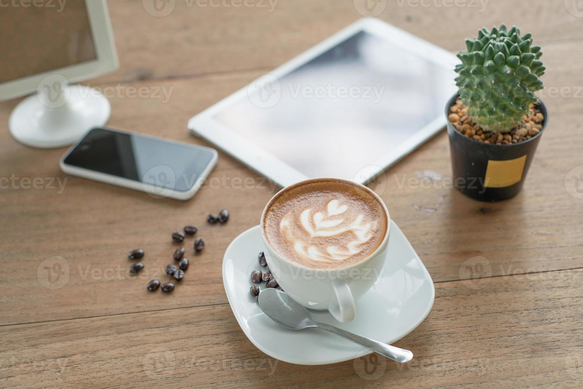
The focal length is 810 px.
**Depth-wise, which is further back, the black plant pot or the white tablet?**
the white tablet

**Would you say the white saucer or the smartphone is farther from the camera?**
the smartphone

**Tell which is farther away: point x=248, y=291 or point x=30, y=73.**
point x=30, y=73

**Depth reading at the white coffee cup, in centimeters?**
55.6 centimetres

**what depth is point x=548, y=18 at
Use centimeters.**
87.3 centimetres

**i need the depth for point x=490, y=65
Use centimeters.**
61.0 centimetres

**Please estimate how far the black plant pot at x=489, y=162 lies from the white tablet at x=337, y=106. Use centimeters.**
18.5 centimetres

